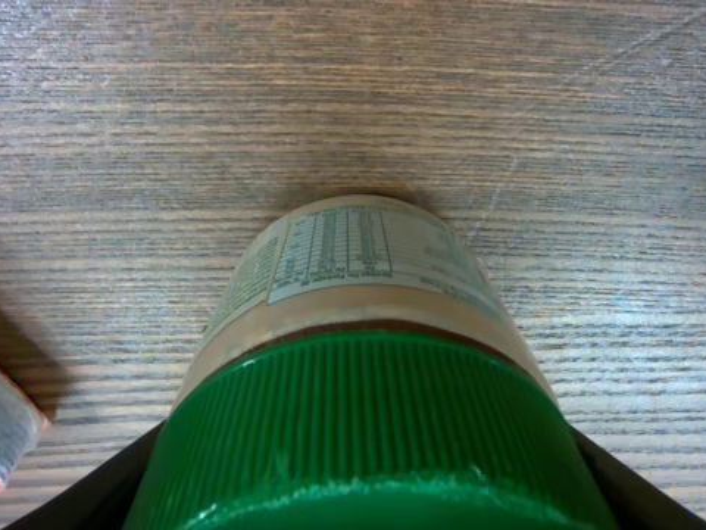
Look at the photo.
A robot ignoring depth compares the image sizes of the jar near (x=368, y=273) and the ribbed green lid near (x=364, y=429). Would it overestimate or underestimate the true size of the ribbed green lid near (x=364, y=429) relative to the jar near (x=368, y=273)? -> overestimate
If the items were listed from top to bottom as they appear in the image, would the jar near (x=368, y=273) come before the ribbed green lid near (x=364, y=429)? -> yes
